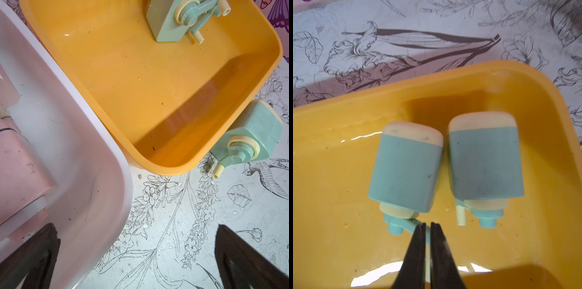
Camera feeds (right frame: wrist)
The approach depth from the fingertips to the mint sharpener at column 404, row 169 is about 4 cm.
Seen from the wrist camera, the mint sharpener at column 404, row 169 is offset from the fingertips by 2 cm to the left.
